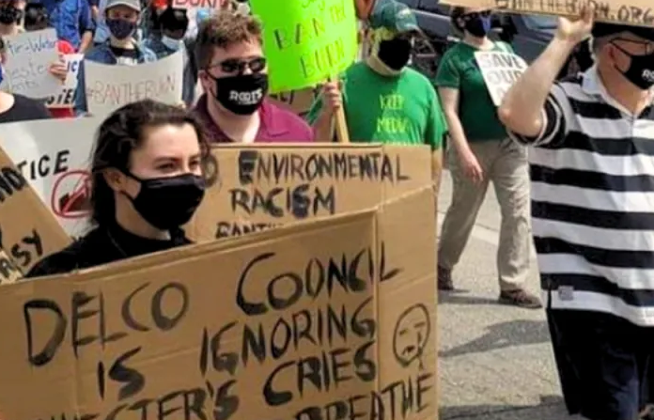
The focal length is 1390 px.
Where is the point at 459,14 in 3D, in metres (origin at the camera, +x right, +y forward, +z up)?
(0.76, 7.96, 1.12)

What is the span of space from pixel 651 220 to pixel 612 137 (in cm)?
29

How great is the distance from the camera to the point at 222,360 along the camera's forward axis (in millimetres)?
2752

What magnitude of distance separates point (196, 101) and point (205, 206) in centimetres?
71

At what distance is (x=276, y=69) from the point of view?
19.1 feet

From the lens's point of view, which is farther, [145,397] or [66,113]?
[66,113]

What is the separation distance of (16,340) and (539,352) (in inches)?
193

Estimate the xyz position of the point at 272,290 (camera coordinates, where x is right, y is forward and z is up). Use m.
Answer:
(-0.11, 2.77, -0.16)

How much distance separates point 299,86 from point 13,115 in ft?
3.94

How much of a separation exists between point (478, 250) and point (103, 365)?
281 inches

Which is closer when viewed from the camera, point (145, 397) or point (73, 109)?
point (145, 397)

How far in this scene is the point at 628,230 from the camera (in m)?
4.37

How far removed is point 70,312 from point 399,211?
2.79ft

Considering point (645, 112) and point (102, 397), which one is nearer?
point (102, 397)

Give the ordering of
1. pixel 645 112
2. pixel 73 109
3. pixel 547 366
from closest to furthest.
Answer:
pixel 645 112 → pixel 547 366 → pixel 73 109

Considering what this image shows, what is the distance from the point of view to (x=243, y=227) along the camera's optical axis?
162 inches

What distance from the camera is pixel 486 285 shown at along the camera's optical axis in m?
8.56

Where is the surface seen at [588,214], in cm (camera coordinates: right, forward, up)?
(83, 442, -1)

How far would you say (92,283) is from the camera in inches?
100.0

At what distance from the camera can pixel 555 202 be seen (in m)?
4.48

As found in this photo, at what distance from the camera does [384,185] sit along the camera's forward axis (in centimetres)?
442

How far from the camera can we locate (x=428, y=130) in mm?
6541

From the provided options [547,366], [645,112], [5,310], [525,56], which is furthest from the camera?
[525,56]
